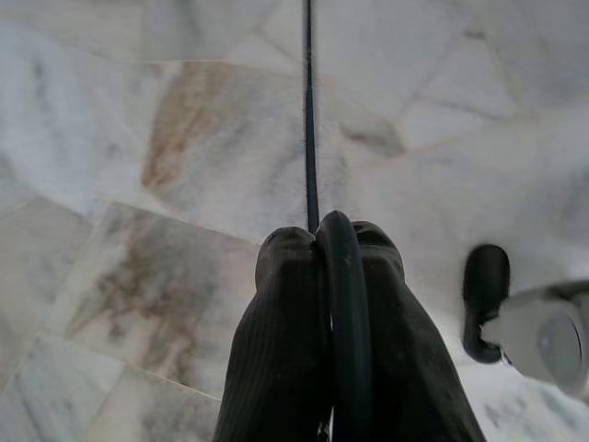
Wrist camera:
Tell me the distance between the camera and the surface at 9,26. Roughly 867 mm from the viewpoint.
From this vantage point, how far off is the surface at 163,286? It's 692 mm away.
The surface at 61,339 — depth? It's 717 mm away.
How much distance separates the camera from the surface at 385,137? Somewhere near 653 mm.
The surface at 411,16 is how far from the surface at 61,339? Approximately 889 mm.
Depth of the surface at 488,33 from the viewer? 625 mm from the camera.
